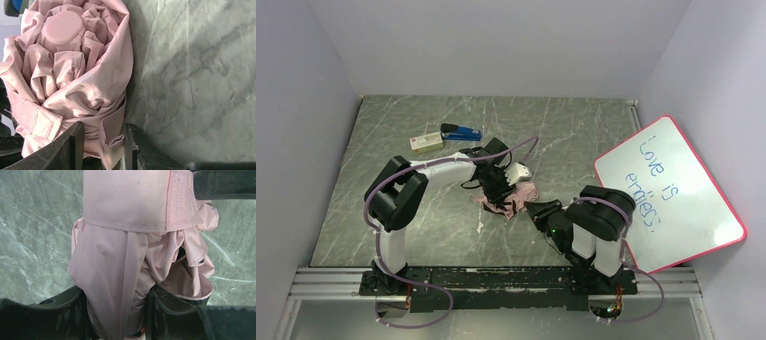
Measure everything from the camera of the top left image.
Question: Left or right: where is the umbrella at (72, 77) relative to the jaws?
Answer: Left

